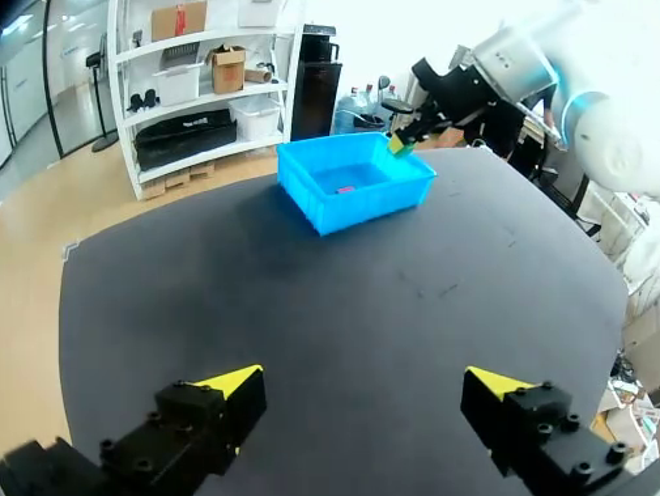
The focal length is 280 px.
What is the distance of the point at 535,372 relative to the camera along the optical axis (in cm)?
26.8

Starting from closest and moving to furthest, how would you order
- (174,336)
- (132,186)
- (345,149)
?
(174,336)
(345,149)
(132,186)

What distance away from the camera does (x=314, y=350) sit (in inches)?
11.04

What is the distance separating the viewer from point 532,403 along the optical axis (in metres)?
0.053

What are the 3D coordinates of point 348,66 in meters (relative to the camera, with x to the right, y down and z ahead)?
(0.106, -1.565, 1.990)

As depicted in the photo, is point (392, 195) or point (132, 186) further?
point (132, 186)

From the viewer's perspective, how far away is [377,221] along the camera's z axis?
1.432ft

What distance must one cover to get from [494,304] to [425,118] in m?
0.282

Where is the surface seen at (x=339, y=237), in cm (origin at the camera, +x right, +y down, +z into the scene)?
(1.3, -1.5, 40.2)

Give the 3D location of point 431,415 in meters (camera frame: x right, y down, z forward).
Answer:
(0.103, 0.175, 0.235)

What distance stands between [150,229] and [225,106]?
178.8 cm

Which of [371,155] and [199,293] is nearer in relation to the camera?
[199,293]

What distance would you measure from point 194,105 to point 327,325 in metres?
1.592

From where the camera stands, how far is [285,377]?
0.842 feet

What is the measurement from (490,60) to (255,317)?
410mm

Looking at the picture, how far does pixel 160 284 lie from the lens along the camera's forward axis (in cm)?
31.3

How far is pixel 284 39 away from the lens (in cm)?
158.9

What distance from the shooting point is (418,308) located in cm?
33.0

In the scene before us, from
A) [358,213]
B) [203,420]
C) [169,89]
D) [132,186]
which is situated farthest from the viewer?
[132,186]

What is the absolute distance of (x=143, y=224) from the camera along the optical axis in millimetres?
382

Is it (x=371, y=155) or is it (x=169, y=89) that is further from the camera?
(x=169, y=89)

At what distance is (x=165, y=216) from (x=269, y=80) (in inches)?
60.86

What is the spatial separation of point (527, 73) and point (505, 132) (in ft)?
5.676
